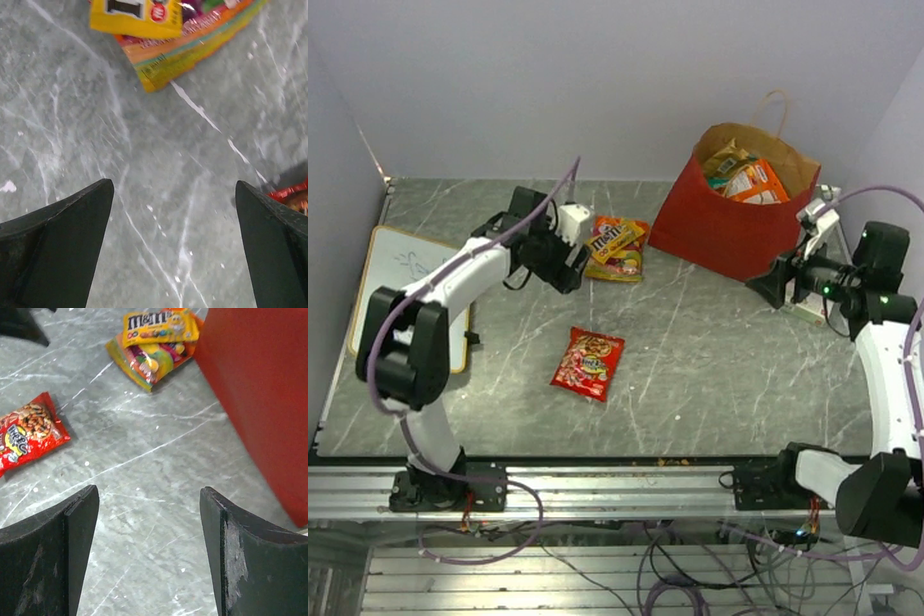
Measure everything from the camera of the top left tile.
The yellow candy pack at (136, 14) sits 12.7 cm from the gripper's fingertips.
